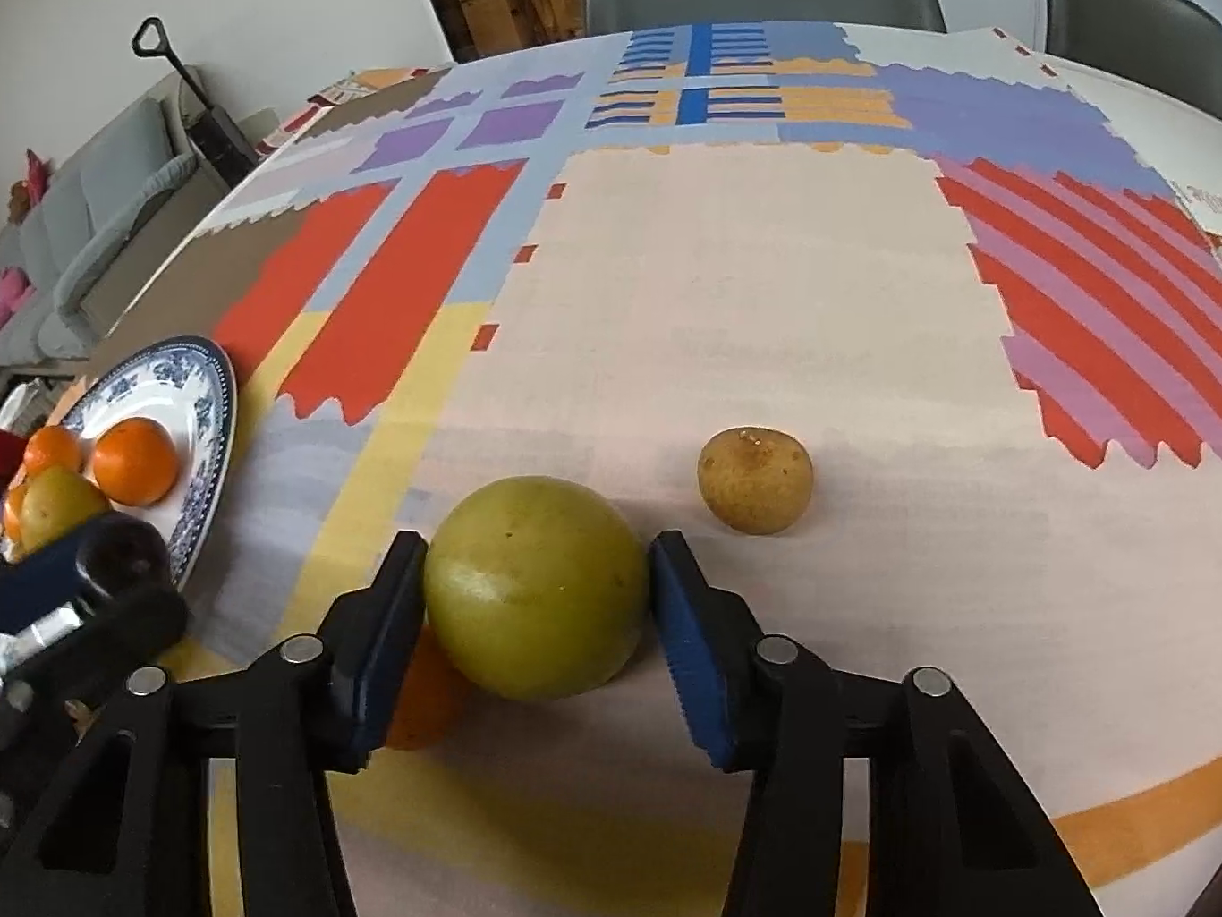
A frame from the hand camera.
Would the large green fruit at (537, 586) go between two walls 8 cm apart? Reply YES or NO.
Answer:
YES
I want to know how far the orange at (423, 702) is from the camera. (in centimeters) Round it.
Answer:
10 cm
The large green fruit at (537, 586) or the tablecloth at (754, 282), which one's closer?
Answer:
the large green fruit
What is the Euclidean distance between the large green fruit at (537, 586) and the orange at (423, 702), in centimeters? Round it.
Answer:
4 cm
